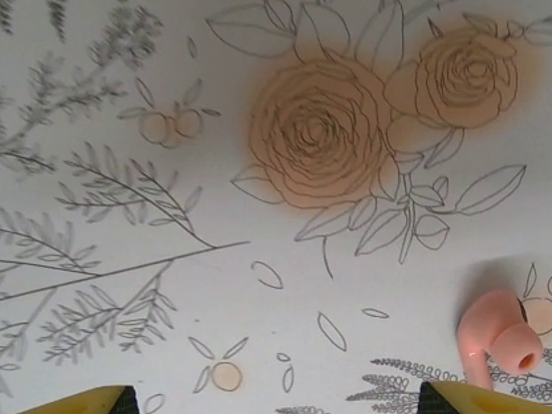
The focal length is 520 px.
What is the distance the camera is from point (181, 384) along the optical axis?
0.159 meters

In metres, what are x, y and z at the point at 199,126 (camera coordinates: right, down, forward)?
(-0.022, -0.023, 0.151)

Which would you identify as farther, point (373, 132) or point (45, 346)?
point (45, 346)

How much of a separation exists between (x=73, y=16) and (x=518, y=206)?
13.9 centimetres

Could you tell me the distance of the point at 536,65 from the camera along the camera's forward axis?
5.32 inches

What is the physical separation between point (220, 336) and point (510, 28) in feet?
0.386

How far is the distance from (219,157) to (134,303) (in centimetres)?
5.2

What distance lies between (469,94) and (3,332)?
0.160m

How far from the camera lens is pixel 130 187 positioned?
15.6cm

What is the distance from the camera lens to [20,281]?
0.165m

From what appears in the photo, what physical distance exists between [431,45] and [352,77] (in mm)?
23

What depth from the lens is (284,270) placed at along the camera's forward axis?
0.151 metres

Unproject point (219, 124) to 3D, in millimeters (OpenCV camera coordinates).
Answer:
(-16, -24, 150)

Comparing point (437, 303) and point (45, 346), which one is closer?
point (437, 303)

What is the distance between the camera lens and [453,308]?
0.471ft

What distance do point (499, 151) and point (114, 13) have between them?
11.6 cm

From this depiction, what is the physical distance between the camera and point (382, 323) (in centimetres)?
14.7

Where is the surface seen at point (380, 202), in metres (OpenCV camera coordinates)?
(0.029, -0.001, 0.145)

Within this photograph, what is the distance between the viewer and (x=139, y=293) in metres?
0.159

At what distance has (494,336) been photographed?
13.5 centimetres
